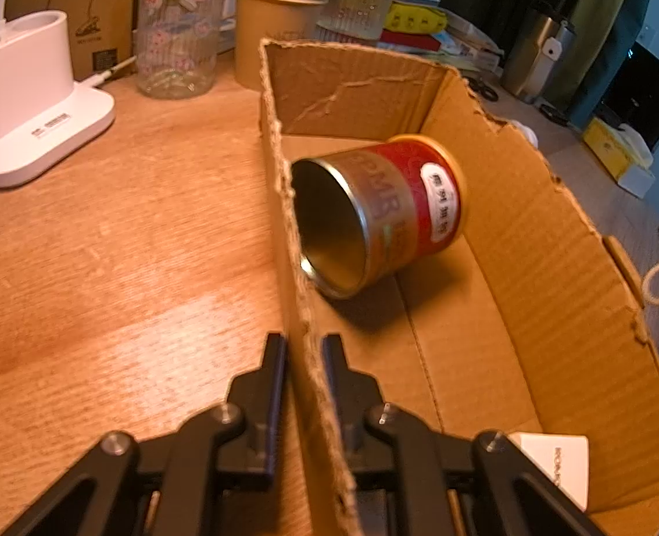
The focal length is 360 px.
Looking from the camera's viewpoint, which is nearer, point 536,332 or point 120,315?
point 120,315

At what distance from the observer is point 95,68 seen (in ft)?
0.675

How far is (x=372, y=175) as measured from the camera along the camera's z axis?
0.393 feet

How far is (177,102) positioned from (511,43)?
1.158 metres

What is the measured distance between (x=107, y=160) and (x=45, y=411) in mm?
141

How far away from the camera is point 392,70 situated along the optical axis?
7.69 inches

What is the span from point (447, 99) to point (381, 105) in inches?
1.72

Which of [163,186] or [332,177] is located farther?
[163,186]

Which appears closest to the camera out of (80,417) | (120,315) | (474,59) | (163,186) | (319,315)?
(80,417)

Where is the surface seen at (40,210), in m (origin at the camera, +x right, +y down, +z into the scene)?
(-0.144, -0.028, 0.135)

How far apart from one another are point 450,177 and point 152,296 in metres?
0.130

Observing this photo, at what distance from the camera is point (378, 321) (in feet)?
0.498

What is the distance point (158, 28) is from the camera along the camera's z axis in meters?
0.174

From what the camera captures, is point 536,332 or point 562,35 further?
point 562,35

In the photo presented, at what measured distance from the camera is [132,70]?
230 millimetres

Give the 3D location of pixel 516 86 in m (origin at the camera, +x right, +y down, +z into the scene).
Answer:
(0.298, -0.277, 0.451)

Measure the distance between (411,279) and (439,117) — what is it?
118 millimetres

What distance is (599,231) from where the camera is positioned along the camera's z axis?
0.286m

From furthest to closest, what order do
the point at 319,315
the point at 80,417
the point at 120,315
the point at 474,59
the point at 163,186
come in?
the point at 474,59
the point at 163,186
the point at 319,315
the point at 120,315
the point at 80,417

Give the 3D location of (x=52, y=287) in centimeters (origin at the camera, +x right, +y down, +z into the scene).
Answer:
(-11.5, 0.9, 11.6)

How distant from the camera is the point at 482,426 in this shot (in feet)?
0.433

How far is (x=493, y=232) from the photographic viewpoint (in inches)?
7.06

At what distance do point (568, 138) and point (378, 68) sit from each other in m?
0.423
